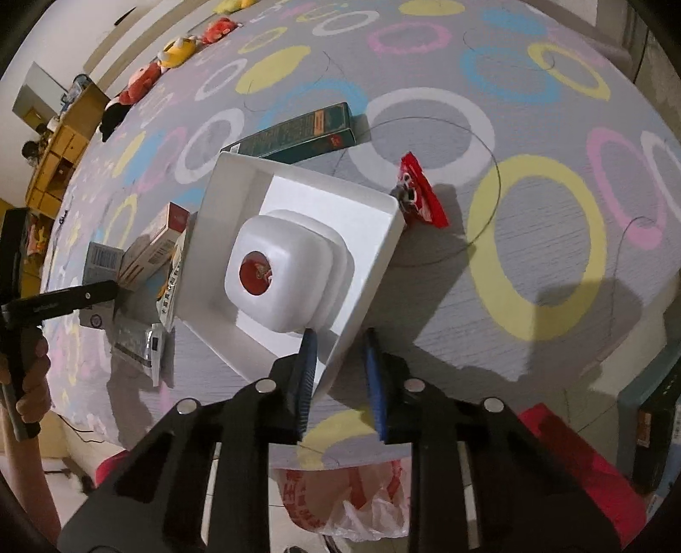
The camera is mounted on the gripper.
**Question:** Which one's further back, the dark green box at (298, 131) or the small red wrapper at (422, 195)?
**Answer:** the dark green box

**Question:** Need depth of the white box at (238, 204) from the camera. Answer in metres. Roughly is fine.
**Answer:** 0.14 m

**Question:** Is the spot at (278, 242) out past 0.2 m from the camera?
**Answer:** no

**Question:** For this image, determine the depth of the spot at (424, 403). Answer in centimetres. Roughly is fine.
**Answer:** 7 cm

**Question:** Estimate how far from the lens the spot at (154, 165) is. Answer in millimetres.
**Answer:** 281 mm

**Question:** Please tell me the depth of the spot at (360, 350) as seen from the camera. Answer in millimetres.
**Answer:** 130 mm

